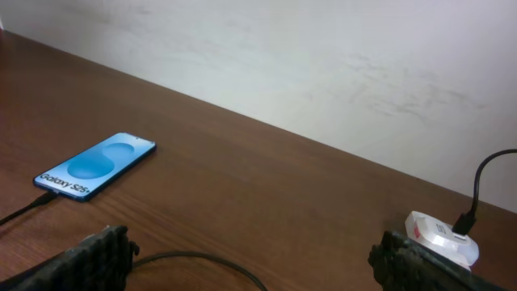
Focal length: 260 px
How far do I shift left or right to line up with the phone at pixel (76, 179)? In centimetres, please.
To line the gripper up with the phone at pixel (76, 179), it needs to move 23.1cm to the left.
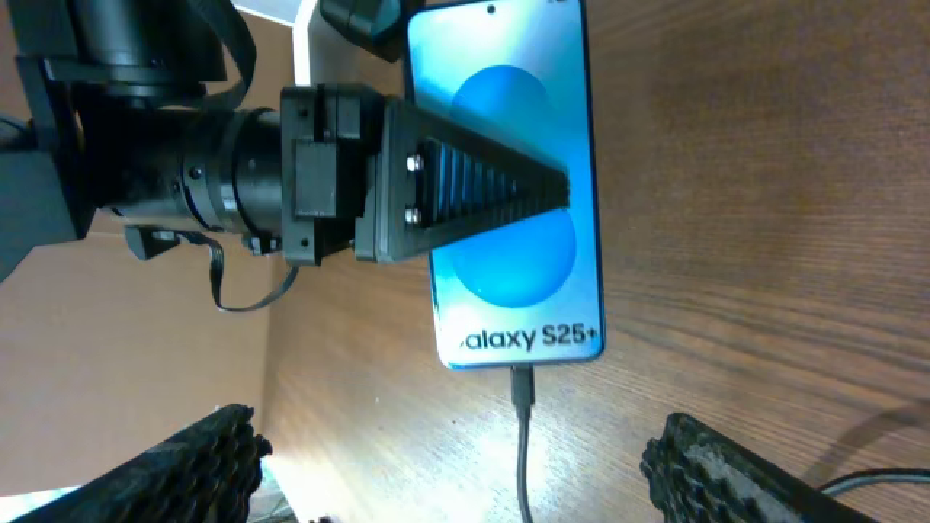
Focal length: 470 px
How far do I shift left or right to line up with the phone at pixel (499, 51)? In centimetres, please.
To line the gripper up with the phone at pixel (499, 51), it needs to move 1.3cm to the right.
